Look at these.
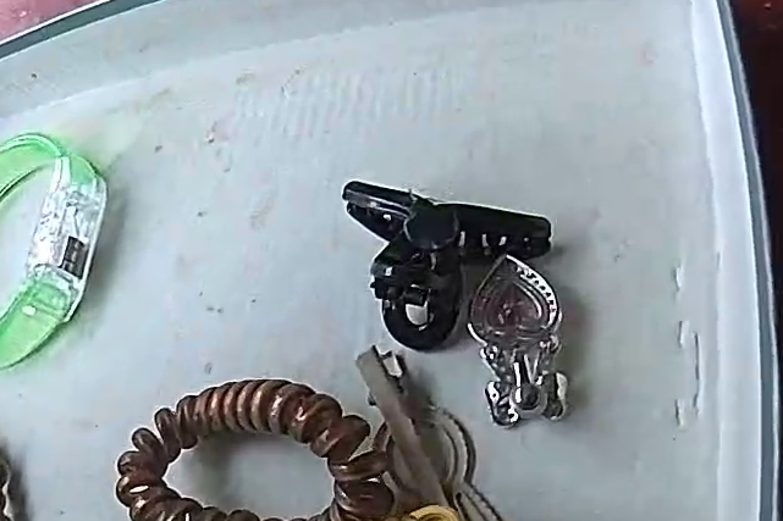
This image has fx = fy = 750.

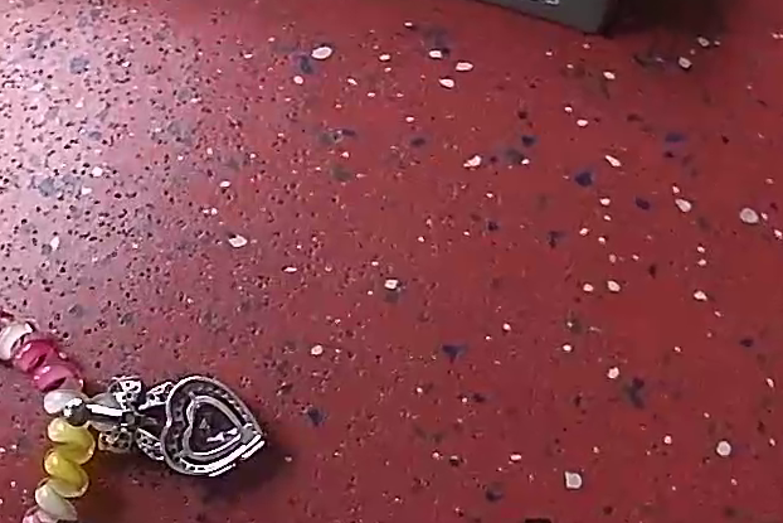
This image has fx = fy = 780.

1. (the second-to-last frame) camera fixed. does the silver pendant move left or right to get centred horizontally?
left
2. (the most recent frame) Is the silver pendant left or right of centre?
left
